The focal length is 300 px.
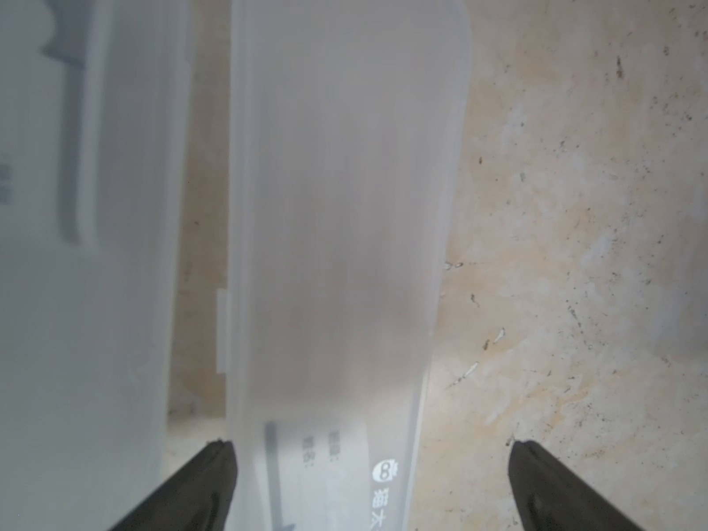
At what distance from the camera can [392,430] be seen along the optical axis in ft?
0.411

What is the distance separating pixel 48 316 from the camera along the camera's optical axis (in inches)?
3.35

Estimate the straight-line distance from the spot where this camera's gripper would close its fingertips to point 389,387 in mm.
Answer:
32

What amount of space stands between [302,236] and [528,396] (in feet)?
0.466

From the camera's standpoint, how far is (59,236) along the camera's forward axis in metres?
0.084

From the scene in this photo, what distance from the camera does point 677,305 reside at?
0.591 ft

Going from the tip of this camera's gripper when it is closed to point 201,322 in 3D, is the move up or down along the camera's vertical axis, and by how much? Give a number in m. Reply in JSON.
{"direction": "up", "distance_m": 0.038}

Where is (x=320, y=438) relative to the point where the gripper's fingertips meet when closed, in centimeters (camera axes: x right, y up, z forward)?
(-1.6, -0.8, 2.0)

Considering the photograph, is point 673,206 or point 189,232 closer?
point 189,232

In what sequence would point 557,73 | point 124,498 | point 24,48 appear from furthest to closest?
point 557,73
point 124,498
point 24,48

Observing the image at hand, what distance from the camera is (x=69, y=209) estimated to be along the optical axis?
8.4 cm

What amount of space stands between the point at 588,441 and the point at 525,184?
159 mm

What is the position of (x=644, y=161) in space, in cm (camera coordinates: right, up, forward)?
(15.2, 5.1, 15.2)

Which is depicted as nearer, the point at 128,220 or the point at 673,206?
the point at 128,220

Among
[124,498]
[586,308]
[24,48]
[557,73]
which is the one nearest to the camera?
[24,48]

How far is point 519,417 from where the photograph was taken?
152 mm

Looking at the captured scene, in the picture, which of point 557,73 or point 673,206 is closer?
point 557,73

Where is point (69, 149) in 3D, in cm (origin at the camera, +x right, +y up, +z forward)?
(-7.4, 2.8, 8.2)

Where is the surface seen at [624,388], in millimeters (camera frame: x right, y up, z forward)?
(171, -73, 177)

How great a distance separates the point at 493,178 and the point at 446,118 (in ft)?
0.103

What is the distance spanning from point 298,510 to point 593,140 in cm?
20.1

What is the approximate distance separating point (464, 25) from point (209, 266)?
0.398 ft

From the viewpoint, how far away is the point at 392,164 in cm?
10.9

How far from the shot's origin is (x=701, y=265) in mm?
181

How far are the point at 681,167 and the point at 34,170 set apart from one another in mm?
277

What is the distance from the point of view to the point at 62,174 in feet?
0.270

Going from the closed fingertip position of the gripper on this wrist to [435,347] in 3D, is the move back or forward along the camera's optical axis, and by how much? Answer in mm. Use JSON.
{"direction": "forward", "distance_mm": 35}
